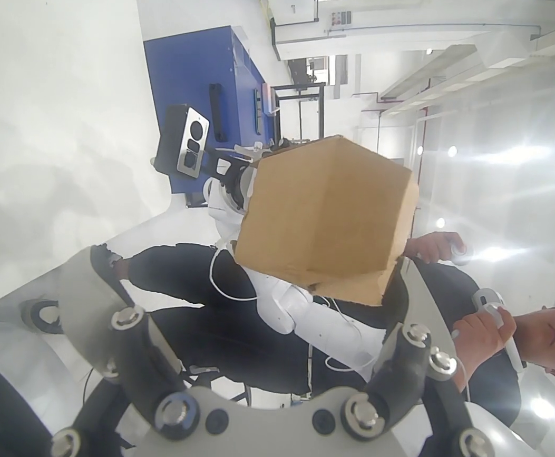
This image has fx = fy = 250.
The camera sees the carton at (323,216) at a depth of 12.0 cm.
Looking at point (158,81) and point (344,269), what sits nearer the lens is point (344,269).
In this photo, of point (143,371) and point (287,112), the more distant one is point (287,112).
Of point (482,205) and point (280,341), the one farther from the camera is point (482,205).
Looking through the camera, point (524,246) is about 423.7 cm away.
